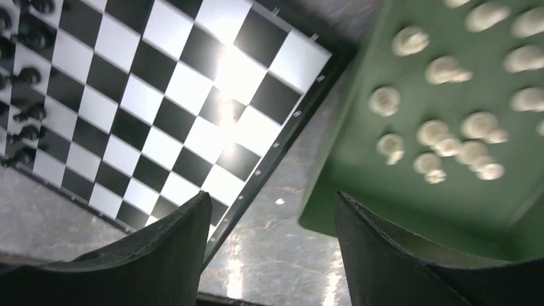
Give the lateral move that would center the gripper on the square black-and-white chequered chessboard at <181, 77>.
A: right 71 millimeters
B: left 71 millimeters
B
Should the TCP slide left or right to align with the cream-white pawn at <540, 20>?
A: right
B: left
A
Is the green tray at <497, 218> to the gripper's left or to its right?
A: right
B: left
A
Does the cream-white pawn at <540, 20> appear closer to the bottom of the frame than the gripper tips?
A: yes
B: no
B
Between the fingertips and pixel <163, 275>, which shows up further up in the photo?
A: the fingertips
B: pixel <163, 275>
A
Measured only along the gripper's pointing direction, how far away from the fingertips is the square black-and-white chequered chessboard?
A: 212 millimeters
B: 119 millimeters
B
